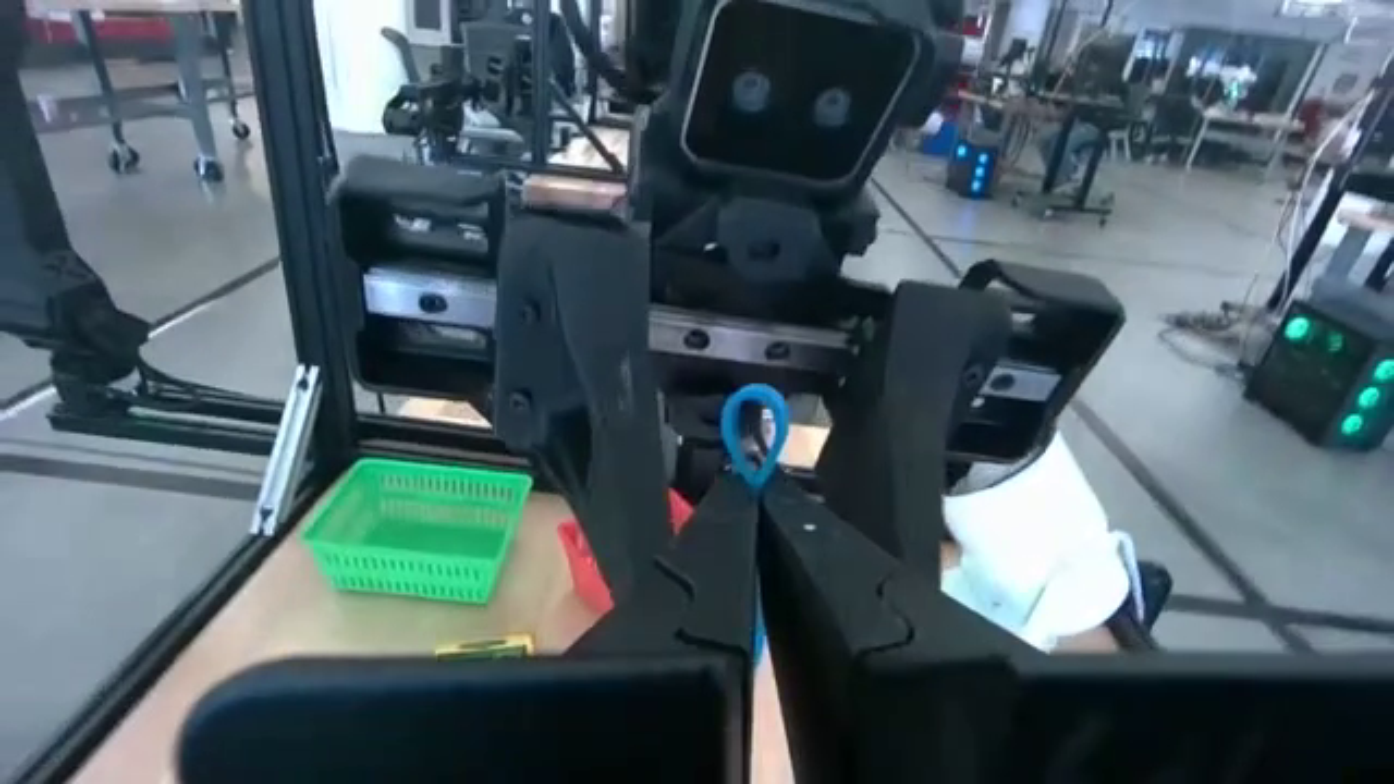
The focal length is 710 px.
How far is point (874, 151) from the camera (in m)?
0.162
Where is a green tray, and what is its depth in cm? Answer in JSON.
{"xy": [408, 532], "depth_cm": 60.7}
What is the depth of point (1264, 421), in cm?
295.3
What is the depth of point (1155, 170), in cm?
558.4
